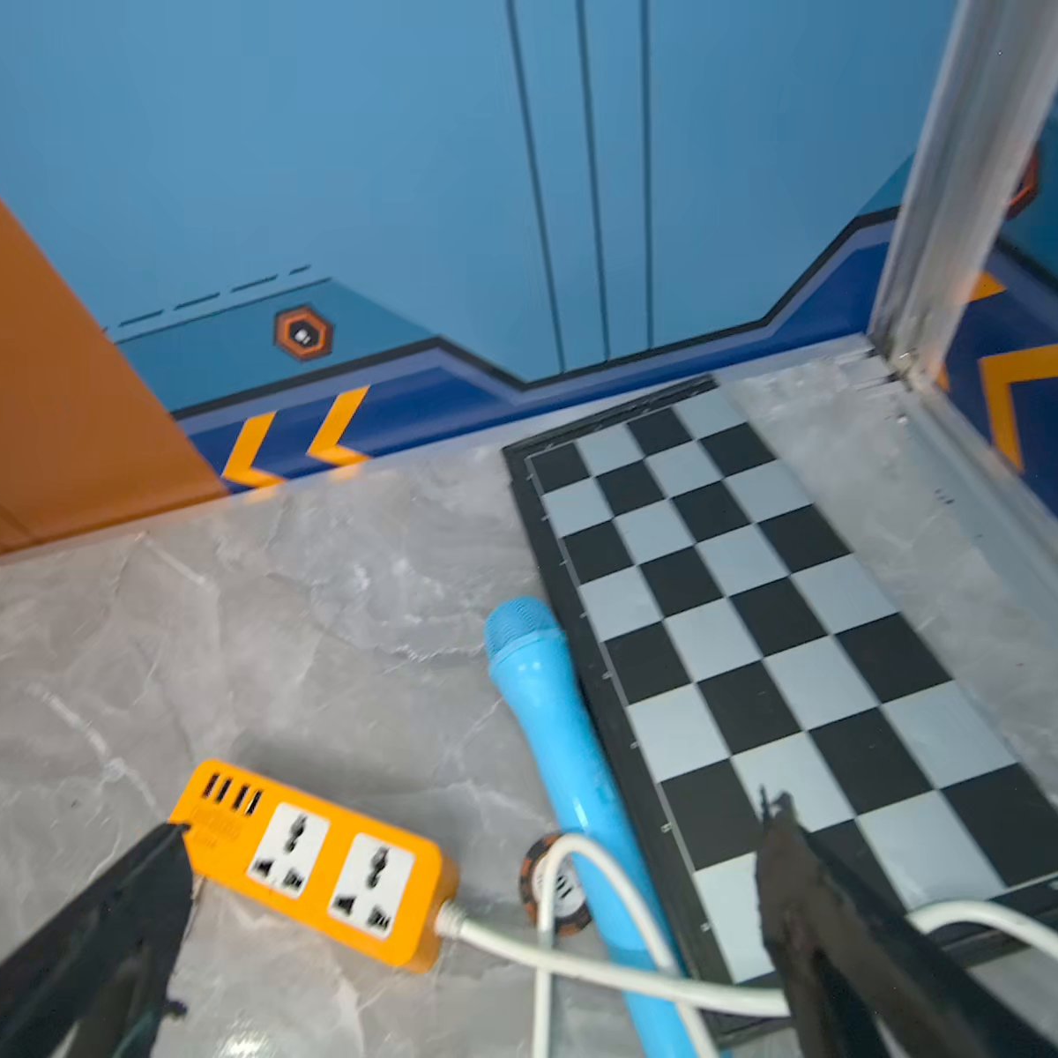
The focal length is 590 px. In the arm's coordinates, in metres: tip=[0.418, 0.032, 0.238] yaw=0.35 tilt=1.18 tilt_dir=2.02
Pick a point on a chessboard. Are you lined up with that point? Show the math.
Chessboard: at (747, 584)
Going straight down, the gripper lands at: (595, 974)
Error right in the picture ≈ 0.102 m
Error up in the picture ≈ 0.159 m
Picture right, in the arm's axes = (cos(yaw), sin(yaw)) = (cos(0.35), sin(0.35)) = (0.939, 0.343)
Picture up, in the arm's axes = (-sin(yaw), cos(yaw)) = (-0.343, 0.939)
Move = error right × picture right + error up × picture up = 0.102 × (0.939, 0.343) + 0.159 × (-0.343, 0.939) = (0.041, 0.184) m
Target = tip + move = (0.418, 0.032) + (0.041, 0.184) = (0.459, 0.216) m
Length of the move = √(0.041² + 0.184²) = 0.189 m
Lined up (within 0.02 m)? 0.189 ≥ 0.02, so no
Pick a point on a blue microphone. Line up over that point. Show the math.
Blue microphone: at (542, 697)
Going straight down, the gripper lands at: (595, 974)
Error right in the picture ≈ -0.013 m
Error up in the picture ≈ 0.110 m
Picture right, in the arm's axes = (cos(yaw), sin(yaw)) = (cos(0.35), sin(0.35)) = (0.939, 0.343)
Picture up, in the arm's axes = (-sin(yaw), cos(yaw)) = (-0.343, 0.939)
Move = error right × picture right + error up × picture up = -0.013 × (0.939, 0.343) + 0.110 × (-0.343, 0.939) = (-0.050, 0.099) m
Target = tip + move = (0.418, 0.032) + (-0.050, 0.099) = (0.368, 0.131) m
Length of the move = √((-0.050)² + 0.099²) = 0.111 m
Lined up already (within 0.02 m)? 0.111 ≥ 0.02, so no
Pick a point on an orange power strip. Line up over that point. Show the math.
Orange power strip: at (325, 872)
Going straight down, the gripper lands at: (595, 974)
Error right in the picture ≈ -0.127 m
Error up in the picture ≈ 0.040 m
Picture right, in the arm's axes = (cos(yaw), sin(yaw)) = (cos(0.35), sin(0.35)) = (0.939, 0.343)
Picture up, in the arm's axes = (-sin(yaw), cos(yaw)) = (-0.343, 0.939)
Move = error right × picture right + error up × picture up = -0.127 × (0.939, 0.343) + 0.040 × (-0.343, 0.939) = (-0.133, -0.006) m
Target = tip + move = (0.418, 0.032) + (-0.133, -0.006) = (0.285, 0.026) m
Length of the move = √((-0.133)² + (-0.006)²) = 0.133 m
Lined up already (within 0.02 m)? 0.133 ≥ 0.02, so no
